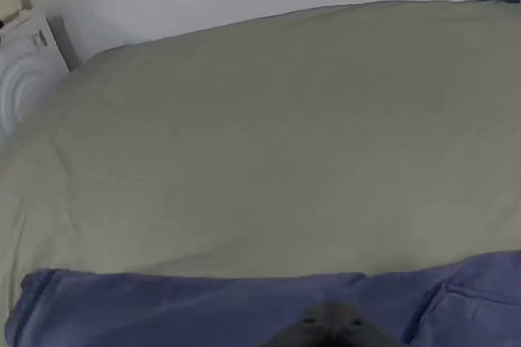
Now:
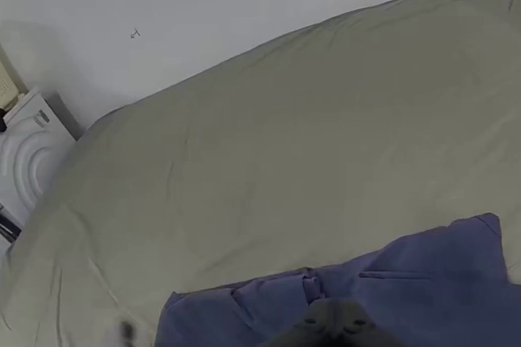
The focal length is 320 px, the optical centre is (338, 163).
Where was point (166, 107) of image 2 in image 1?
[179, 53]
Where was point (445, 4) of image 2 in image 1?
[496, 18]
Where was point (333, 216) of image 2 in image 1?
[387, 215]
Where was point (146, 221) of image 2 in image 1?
[140, 175]
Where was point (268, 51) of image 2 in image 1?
[303, 20]
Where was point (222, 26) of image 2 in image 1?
out of view
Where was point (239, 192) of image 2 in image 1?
[265, 163]
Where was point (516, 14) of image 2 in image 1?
out of view
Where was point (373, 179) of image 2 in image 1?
[433, 182]
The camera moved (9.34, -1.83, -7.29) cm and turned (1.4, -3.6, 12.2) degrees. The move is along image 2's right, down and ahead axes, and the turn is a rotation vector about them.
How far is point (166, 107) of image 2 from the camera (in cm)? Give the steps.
Same point in image 1: (179, 53)
Lens distortion: too large to triangulate
Depth ≈ 97.0 cm
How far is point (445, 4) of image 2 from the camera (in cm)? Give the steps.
Same point in image 1: (496, 18)
Lens distortion: too large to triangulate
Depth ≈ 86.2 cm
